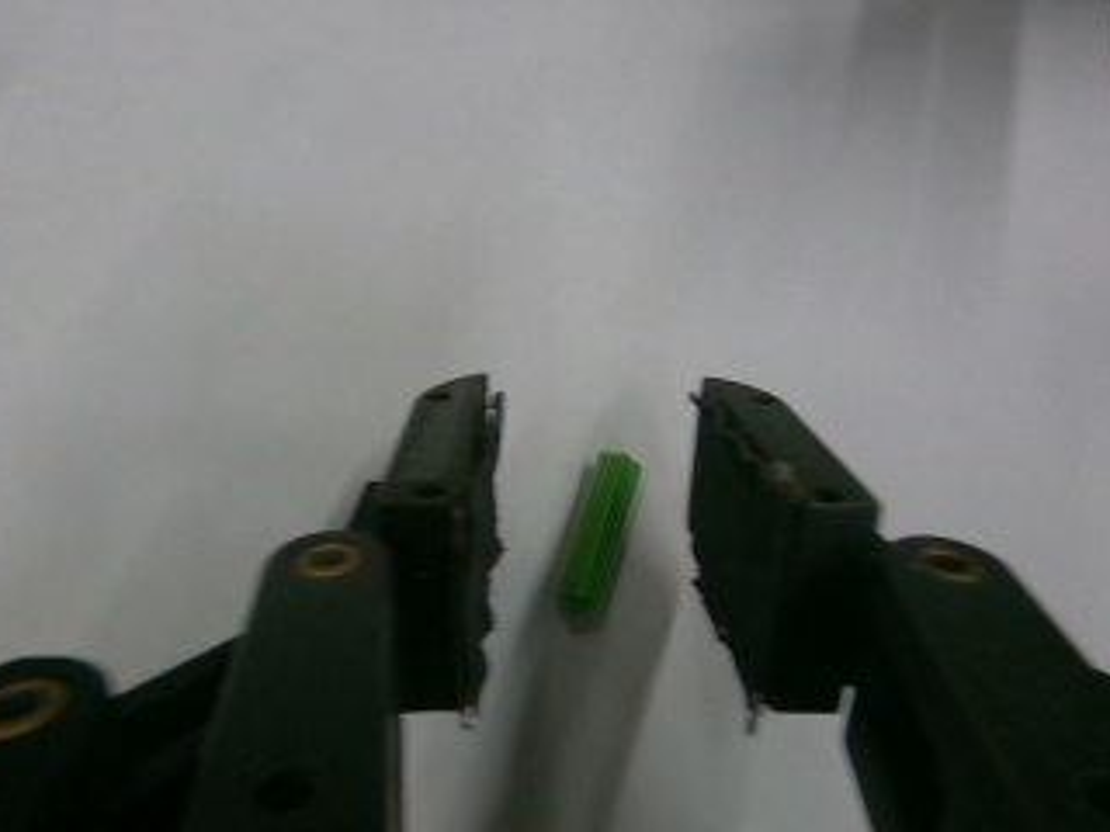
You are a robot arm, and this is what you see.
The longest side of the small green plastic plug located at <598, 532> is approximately 2.6 cm.
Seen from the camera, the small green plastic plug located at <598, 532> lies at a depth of 11.2 cm.
